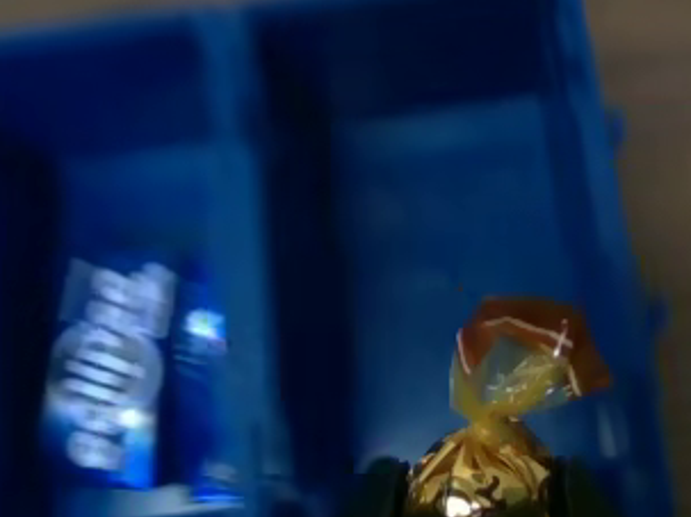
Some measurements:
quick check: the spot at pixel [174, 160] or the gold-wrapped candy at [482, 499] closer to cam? the gold-wrapped candy at [482, 499]
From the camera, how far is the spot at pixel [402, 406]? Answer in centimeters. 26.2 centimeters
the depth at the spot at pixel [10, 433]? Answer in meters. 0.255 meters
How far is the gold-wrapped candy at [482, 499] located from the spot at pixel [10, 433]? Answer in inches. 8.3 inches
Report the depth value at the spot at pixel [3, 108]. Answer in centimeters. 26.1 centimeters
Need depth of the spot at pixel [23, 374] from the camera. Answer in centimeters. 26.5 centimeters
